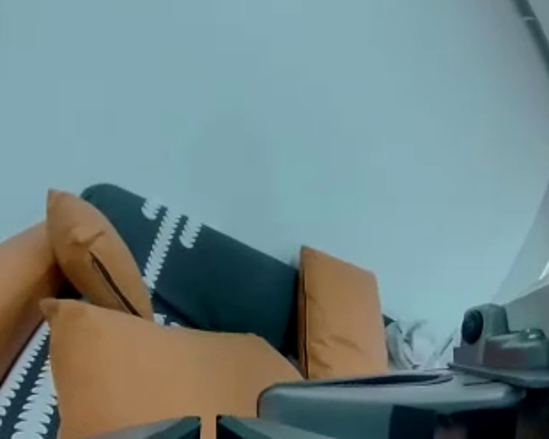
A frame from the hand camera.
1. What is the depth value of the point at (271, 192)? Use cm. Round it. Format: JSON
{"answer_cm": 92}
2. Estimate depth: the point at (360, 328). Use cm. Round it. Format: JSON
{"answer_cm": 86}
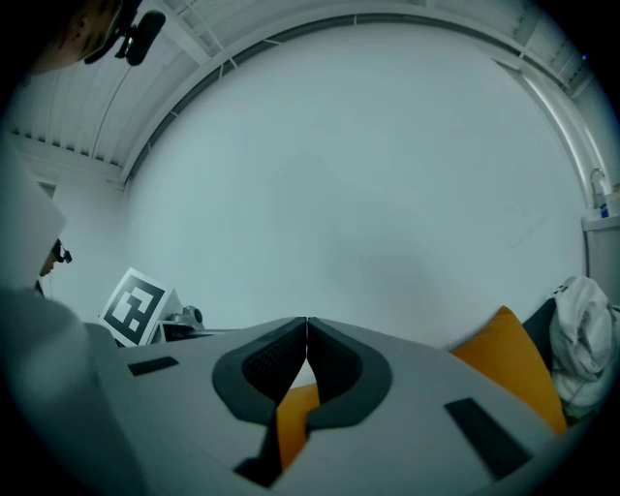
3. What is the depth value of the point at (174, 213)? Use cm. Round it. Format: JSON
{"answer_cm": 65}
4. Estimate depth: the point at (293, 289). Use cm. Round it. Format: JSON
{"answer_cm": 41}
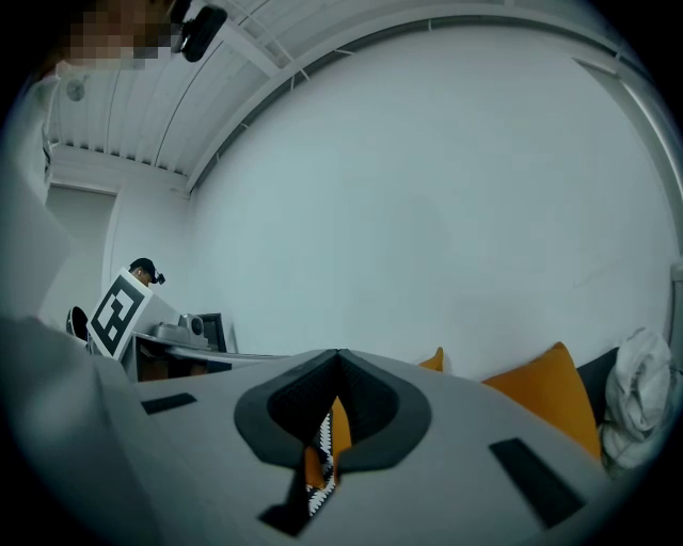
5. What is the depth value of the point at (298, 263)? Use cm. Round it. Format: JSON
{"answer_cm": 71}
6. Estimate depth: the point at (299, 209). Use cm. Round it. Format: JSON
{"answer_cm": 73}
